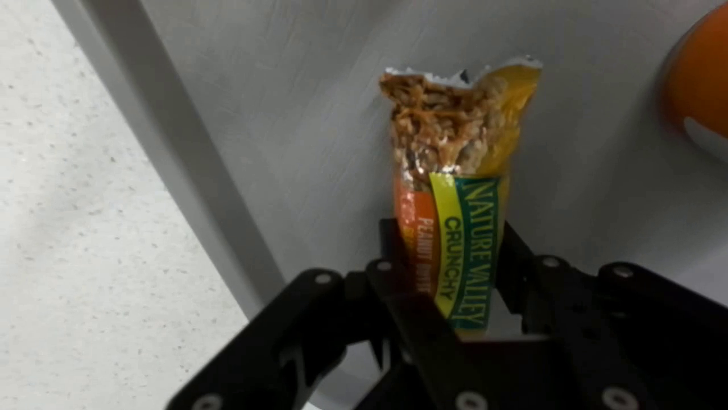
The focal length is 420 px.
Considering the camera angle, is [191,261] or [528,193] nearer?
[528,193]

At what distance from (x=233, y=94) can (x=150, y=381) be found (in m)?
0.204

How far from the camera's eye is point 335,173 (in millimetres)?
180

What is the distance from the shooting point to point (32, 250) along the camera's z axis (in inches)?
8.40

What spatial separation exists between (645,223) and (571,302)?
114 mm

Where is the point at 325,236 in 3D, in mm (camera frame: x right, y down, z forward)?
(-20, 17, 197)

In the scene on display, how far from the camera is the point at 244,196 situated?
18.8 centimetres

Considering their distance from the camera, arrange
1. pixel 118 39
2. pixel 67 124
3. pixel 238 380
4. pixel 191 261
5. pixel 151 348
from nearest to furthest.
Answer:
pixel 238 380 < pixel 118 39 < pixel 67 124 < pixel 191 261 < pixel 151 348

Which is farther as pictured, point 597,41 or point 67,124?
point 67,124

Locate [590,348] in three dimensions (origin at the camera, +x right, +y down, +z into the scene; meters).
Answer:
(0.044, 0.029, 0.082)

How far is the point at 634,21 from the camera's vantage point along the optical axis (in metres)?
0.144

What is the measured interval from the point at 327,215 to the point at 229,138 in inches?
2.13

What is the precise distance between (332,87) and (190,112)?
5.9cm

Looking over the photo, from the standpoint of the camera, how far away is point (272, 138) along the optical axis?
0.173 m

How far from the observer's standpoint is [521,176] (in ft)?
0.575

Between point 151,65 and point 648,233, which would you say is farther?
point 648,233

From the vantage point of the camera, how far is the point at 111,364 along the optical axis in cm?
25.6

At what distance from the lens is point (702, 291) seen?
20.2 centimetres

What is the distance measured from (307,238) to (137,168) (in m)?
0.082

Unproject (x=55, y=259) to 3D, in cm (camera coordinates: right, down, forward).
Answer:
(-16.2, 3.1, 21.6)

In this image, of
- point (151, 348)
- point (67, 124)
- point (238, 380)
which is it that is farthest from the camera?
point (151, 348)

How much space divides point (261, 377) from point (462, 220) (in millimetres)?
80

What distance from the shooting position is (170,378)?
0.856 ft
